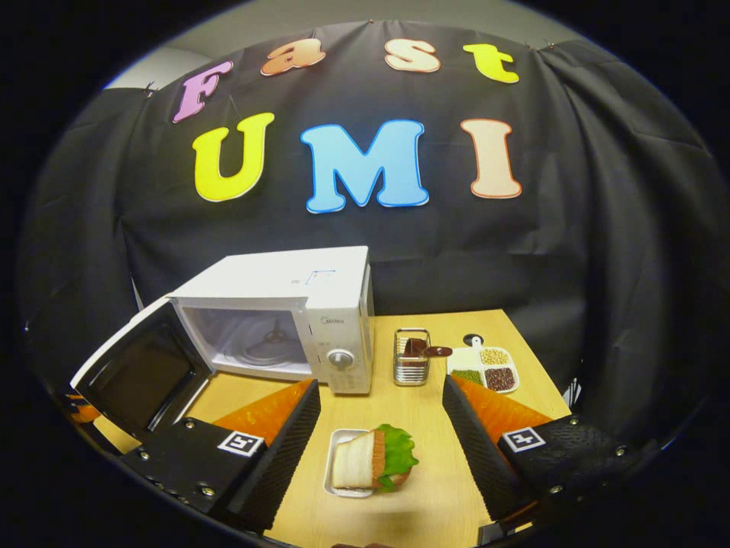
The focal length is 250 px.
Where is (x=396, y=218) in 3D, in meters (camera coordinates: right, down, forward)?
(0.089, -0.179, 0.676)

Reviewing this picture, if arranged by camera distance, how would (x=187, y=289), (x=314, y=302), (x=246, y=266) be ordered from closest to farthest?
(x=314, y=302), (x=187, y=289), (x=246, y=266)

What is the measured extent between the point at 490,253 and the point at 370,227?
0.379 metres

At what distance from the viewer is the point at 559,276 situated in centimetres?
64.6

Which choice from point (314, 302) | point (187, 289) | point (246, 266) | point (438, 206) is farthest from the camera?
point (438, 206)

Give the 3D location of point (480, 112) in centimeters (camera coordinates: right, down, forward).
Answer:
(35.2, -58.7, 54.4)

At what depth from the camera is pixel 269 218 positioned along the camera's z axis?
0.667 metres

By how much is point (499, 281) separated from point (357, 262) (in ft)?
1.573

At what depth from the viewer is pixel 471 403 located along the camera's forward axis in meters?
0.099

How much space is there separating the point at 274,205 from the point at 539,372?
860mm

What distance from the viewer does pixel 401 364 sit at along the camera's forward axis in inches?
18.59

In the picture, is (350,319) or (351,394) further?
(351,394)

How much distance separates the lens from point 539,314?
0.690m

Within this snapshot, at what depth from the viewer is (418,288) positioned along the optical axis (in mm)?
735

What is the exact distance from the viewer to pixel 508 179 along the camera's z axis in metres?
0.608

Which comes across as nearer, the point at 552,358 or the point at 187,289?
the point at 187,289

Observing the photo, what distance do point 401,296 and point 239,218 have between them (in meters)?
0.576

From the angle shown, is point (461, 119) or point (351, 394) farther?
point (461, 119)

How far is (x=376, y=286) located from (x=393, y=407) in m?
0.418

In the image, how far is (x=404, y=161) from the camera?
2.046 ft

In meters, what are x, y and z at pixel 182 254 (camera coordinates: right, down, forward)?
(-0.650, -0.082, 0.683)

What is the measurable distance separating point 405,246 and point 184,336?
2.219ft

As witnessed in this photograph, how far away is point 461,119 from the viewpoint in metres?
0.561
